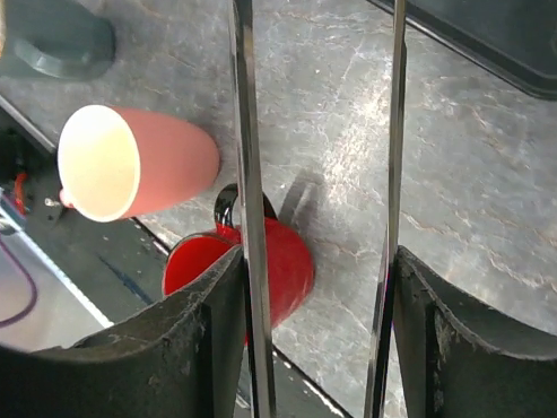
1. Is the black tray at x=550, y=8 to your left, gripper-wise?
No.
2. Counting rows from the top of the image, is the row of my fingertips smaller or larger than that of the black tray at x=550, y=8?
Larger.
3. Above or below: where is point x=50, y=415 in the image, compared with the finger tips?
Below.
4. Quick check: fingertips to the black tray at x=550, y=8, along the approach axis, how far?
Approximately 7.3 in.
